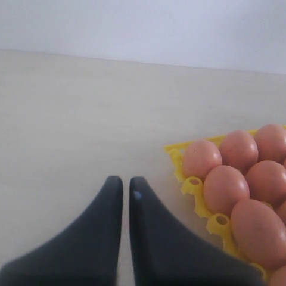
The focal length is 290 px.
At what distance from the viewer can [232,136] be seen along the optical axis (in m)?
0.336

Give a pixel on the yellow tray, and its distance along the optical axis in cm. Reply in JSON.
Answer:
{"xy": [193, 187], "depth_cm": 30.8}

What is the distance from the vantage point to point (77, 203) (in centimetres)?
33.1

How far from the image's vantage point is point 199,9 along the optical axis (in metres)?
0.582

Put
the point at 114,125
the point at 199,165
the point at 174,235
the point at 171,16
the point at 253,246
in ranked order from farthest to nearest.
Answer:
the point at 171,16 → the point at 114,125 → the point at 199,165 → the point at 253,246 → the point at 174,235

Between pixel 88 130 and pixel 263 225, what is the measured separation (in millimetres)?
277

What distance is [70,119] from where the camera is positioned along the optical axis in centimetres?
45.7

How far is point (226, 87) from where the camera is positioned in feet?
1.943

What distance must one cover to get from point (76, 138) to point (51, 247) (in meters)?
0.366

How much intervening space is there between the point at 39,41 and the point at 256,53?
0.474 metres

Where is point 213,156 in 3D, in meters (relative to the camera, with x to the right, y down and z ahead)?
(0.074, 0.013, 0.314)

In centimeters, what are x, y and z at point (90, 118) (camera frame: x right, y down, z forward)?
(-8.4, -4.0, 46.4)

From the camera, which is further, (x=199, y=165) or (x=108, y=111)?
(x=108, y=111)

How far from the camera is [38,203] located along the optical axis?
0.327 metres

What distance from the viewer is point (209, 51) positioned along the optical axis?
0.635m

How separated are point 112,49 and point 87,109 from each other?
0.220m

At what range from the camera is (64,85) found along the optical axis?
0.542 m

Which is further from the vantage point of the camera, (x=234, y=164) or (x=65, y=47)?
(x=65, y=47)
